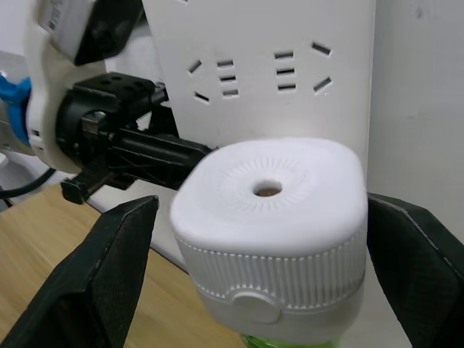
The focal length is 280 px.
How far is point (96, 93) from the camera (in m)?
0.146
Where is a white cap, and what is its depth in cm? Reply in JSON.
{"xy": [276, 260], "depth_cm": 7.1}
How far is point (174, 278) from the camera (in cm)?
38.5
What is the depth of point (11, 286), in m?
0.390
